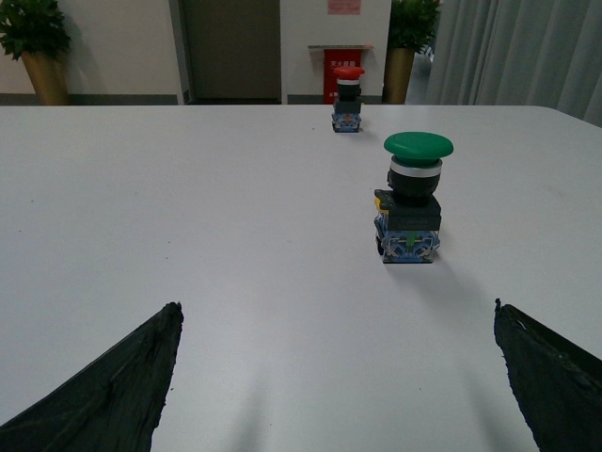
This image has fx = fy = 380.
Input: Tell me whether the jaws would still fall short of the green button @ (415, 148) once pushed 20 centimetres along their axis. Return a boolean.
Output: false
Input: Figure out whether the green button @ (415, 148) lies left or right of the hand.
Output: The answer is right.
